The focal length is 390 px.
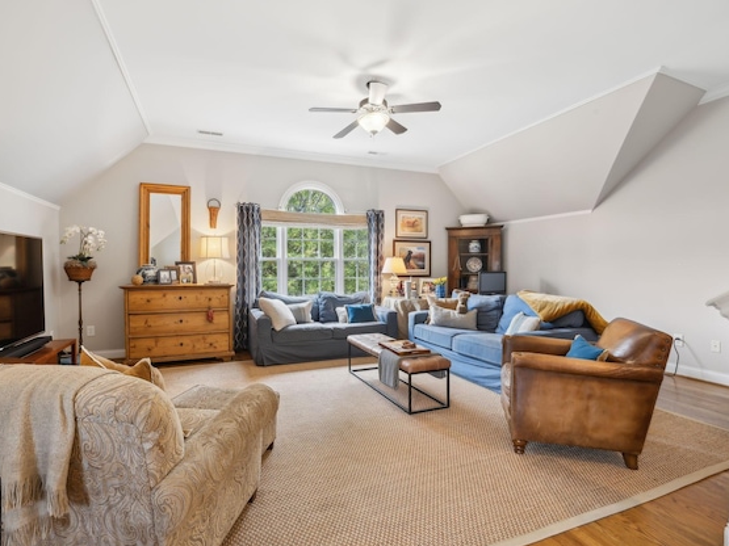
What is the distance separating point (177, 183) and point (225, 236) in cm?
92

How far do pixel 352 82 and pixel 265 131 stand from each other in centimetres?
171

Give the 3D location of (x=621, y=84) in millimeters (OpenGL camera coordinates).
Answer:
(2384, 1752, -3706)

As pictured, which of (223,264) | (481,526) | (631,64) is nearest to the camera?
(481,526)

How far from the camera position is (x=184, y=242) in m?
5.08

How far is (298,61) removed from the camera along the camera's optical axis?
3.15m

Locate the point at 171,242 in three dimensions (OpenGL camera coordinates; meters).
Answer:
(-2.55, 0.41, -5.04)

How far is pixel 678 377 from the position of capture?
432cm

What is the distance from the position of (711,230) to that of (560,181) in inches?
65.8

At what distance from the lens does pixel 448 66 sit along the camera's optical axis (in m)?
3.28

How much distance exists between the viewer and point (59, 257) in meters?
4.55

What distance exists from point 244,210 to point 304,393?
109 inches

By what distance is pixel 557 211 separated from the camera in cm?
568

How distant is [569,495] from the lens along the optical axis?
6.90 ft

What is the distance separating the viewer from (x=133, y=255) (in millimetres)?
4896

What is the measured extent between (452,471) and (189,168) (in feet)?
15.7

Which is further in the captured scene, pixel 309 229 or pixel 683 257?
pixel 309 229

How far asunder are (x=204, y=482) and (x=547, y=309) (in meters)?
3.81

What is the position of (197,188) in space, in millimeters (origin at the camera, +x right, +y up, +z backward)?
(-2264, 1146, -5179)

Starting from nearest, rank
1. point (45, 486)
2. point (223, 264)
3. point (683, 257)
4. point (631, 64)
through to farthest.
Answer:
point (45, 486)
point (631, 64)
point (683, 257)
point (223, 264)

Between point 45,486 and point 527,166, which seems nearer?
point 45,486

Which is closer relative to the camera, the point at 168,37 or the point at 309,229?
the point at 168,37

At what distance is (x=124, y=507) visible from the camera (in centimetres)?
117
